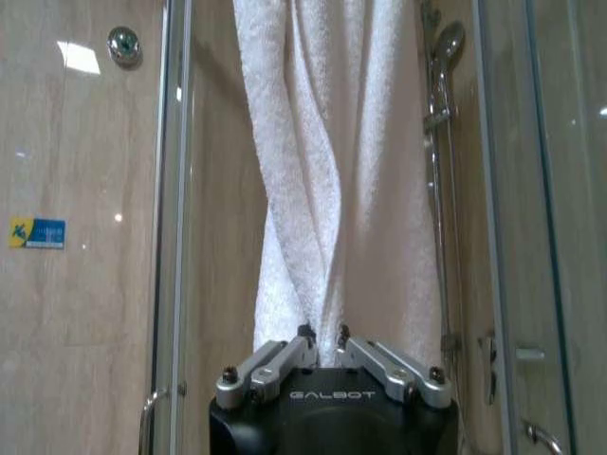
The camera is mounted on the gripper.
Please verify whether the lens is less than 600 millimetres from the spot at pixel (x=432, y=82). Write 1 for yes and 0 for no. 0
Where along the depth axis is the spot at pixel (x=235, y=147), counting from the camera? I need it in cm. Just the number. 106.5
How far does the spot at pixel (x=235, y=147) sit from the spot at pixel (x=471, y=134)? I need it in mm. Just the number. 752
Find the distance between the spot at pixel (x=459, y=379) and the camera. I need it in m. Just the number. 0.872
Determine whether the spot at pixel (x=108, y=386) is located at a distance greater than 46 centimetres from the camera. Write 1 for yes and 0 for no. 1
